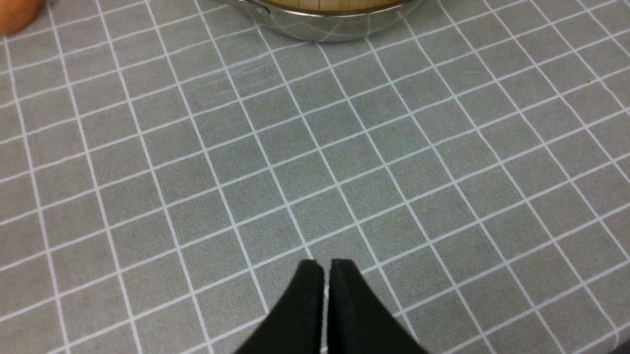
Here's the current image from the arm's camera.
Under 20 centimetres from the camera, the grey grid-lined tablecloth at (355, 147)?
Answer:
No.
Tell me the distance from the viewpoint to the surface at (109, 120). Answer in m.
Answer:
Approx. 0.405 metres.
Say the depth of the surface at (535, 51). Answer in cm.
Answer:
Approx. 45.2 centimetres.
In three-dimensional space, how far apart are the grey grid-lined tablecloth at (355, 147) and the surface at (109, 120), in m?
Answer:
Approx. 0.224 metres.
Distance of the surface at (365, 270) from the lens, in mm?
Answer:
Approx. 352 millimetres.
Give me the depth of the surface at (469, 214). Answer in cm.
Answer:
Approx. 37.5 centimetres.
